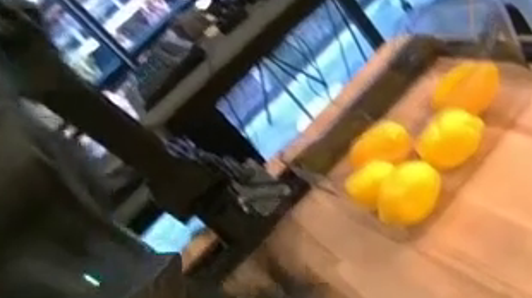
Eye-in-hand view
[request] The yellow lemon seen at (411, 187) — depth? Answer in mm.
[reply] Approximately 536 mm.
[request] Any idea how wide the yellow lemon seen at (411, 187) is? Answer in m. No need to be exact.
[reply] Approximately 0.06 m.
